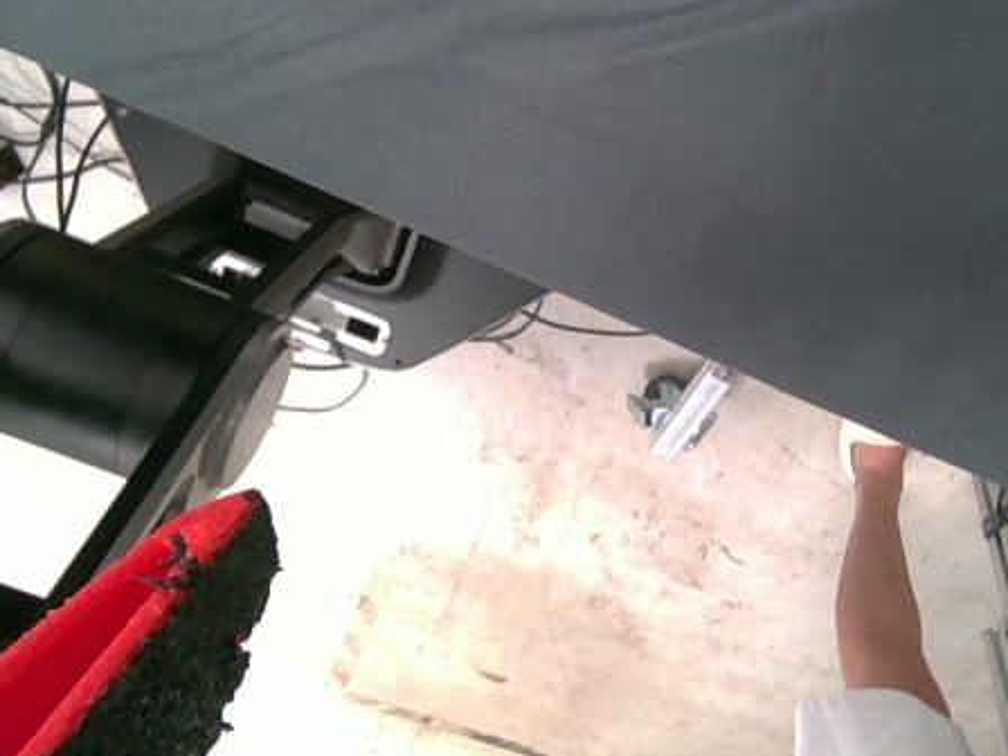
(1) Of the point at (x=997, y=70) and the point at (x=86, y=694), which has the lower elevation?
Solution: The point at (x=997, y=70) is lower.
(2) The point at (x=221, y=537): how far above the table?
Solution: It's 144 millimeters up.
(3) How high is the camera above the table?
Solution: It's 193 millimeters up.
